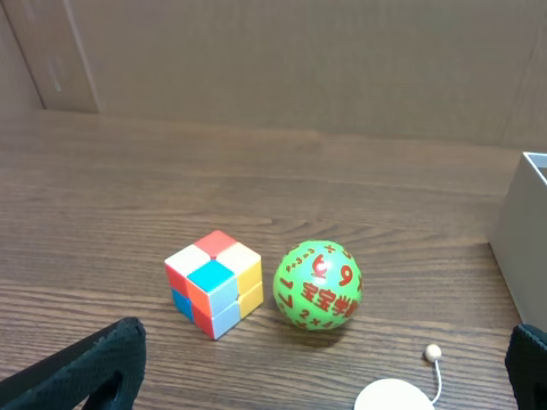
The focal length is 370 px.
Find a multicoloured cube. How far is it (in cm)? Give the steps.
Location: (215, 268)
Edge pixels: (178, 309), (252, 251)
Span in the image = √((252 - 178)² + (309 - 251)²) = 94 px
True span ≈ 7.2 cm
Distance from the camera = focal length · true span / span in the image = 370 · 7.2 / 94 = 28.3 cm
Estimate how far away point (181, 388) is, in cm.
23.7
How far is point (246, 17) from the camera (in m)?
0.512
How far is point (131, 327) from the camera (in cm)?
8.9
